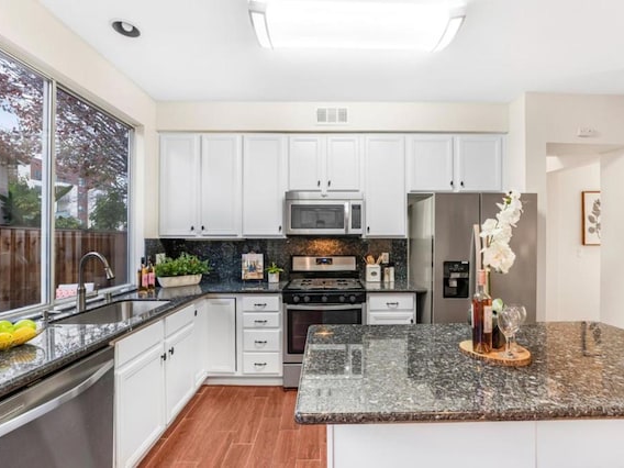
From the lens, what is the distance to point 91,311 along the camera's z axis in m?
2.31

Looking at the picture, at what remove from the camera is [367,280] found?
3588 mm

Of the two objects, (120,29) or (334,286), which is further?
(334,286)

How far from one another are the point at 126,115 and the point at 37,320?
1871 mm

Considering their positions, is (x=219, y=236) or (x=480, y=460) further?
(x=219, y=236)

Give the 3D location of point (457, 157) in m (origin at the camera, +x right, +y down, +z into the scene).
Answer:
(1.50, -0.79, 3.43)

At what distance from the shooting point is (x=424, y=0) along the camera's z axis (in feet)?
6.12

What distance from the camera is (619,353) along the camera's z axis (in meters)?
1.34

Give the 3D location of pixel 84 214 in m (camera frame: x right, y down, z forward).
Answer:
(-1.76, -0.15, 2.70)

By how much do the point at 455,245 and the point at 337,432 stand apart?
2221mm

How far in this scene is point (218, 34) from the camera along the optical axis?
91.2 inches

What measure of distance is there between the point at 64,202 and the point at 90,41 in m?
1.15

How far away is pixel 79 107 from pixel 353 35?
82.6 inches

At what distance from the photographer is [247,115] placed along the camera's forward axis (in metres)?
3.51

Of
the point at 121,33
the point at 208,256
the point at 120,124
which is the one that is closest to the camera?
the point at 121,33

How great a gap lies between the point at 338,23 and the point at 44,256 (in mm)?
2394

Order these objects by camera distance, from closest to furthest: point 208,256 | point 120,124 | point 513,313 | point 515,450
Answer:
point 515,450 → point 513,313 → point 120,124 → point 208,256

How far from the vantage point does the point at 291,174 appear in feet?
11.5

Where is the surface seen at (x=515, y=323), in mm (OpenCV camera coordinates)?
(778, 341, 1258)

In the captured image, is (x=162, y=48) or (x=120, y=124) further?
(x=120, y=124)

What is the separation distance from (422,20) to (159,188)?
283 centimetres

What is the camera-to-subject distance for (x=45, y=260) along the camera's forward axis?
89.5 inches

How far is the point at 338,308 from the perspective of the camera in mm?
3105
